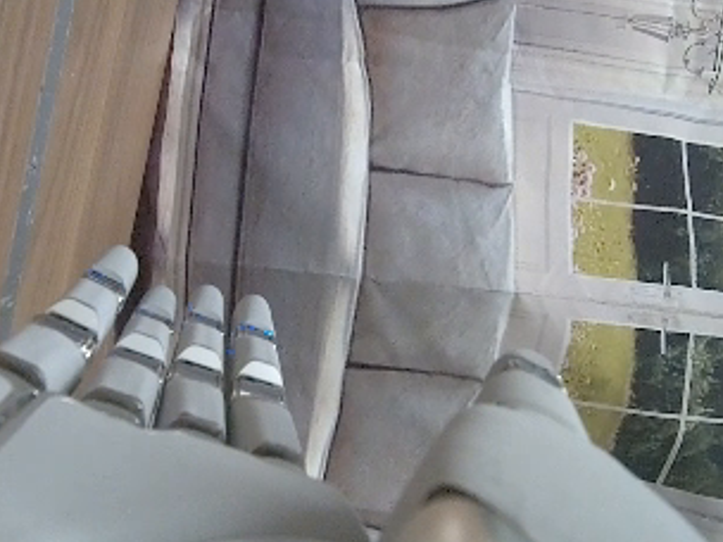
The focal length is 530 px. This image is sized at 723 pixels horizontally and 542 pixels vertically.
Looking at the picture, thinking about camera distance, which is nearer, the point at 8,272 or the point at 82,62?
the point at 8,272

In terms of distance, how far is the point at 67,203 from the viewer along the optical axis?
29.5 cm

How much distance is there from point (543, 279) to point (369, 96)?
0.238 metres

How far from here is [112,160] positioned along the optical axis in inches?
14.70

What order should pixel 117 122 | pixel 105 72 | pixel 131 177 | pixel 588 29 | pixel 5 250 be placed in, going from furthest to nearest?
pixel 588 29 > pixel 131 177 > pixel 117 122 > pixel 105 72 > pixel 5 250

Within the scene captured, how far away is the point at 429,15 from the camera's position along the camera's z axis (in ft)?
1.874

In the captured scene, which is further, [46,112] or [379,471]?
[379,471]

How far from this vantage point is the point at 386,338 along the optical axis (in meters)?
0.533

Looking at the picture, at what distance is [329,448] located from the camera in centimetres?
53.0

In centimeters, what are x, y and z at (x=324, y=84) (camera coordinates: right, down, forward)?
(-4.1, -16.8, 53.5)

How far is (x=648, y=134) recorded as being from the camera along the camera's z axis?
60.5cm

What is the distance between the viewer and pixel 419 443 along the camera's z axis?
1.820 feet

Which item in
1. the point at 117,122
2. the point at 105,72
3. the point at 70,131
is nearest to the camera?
the point at 70,131

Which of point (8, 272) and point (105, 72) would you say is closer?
point (8, 272)

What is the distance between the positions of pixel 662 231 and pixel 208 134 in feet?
1.517

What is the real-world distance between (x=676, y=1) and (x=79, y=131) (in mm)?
618

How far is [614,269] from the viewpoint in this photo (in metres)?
0.562

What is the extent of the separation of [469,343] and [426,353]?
42mm

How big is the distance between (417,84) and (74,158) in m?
0.360

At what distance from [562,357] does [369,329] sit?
0.189m

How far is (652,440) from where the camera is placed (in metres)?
0.564

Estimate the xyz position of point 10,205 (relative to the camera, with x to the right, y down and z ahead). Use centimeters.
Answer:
(-16.2, -2.8, 22.5)

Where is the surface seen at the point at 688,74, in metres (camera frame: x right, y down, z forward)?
(0.338, -0.188, 0.628)
